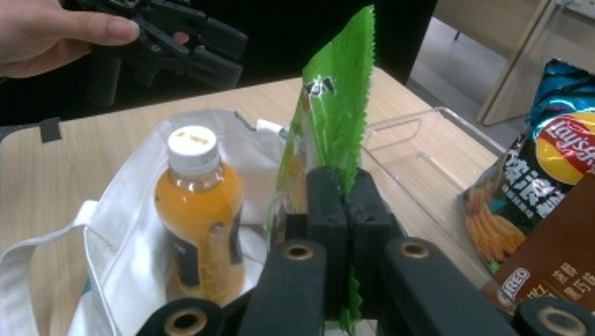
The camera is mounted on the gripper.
Does the gap between the lens and the spot at column 13, row 41 exceed 10 cm? Yes or no? Yes.
How far away does the spot at column 111, row 223 sit from the point where this was shot (cm)? 25.7 cm.
Tell me which of the spot at column 228, row 254 and the spot at column 78, row 198 is more distant from the lens. The spot at column 78, row 198.
Need depth of the spot at column 165, row 90 from the camera. In cm, please. 121.7 cm.
between the spot at column 121, row 223 and the spot at column 72, row 114 which is further from camera The spot at column 72, row 114.
